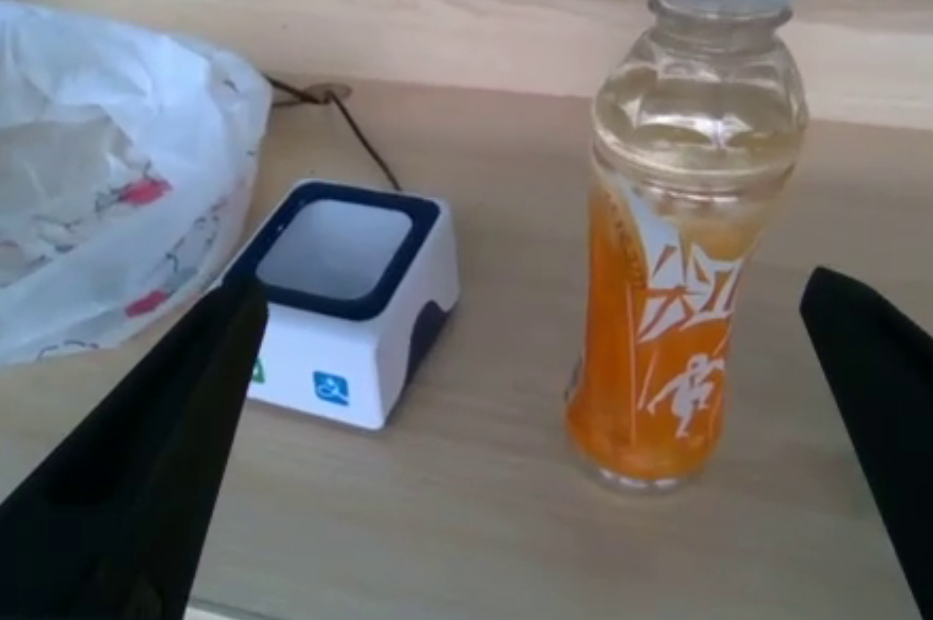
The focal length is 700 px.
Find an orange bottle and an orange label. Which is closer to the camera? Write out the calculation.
Orange bottle: at (700, 107), depth ≈ 19.8 cm
Orange label: at (645, 404), depth ≈ 26.8 cm
Comparison: 19.8 < 26.8
Answer: orange bottle
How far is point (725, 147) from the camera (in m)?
0.199
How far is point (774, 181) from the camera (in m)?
0.209
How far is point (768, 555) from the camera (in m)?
0.305
